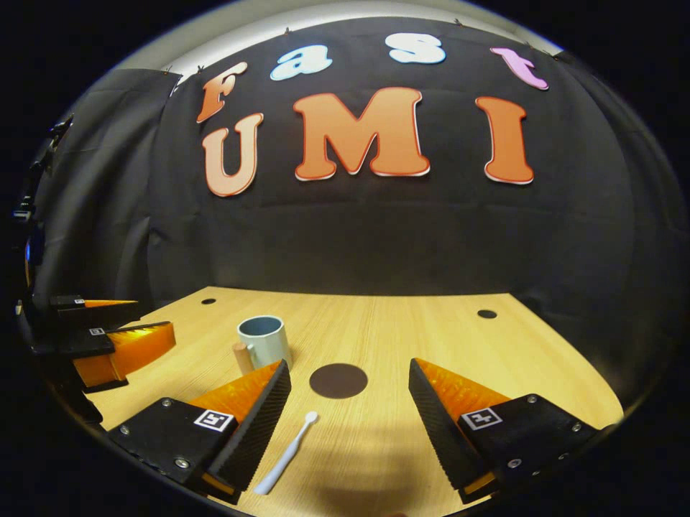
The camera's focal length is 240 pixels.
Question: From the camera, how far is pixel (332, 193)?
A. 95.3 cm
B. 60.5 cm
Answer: B

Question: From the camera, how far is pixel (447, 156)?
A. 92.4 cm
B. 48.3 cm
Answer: B

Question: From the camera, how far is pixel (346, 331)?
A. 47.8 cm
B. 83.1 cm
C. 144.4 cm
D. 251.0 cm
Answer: A

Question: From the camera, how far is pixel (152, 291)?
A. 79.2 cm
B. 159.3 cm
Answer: A

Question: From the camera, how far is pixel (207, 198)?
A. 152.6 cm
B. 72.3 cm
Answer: B

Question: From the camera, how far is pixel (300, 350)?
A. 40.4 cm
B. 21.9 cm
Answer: A

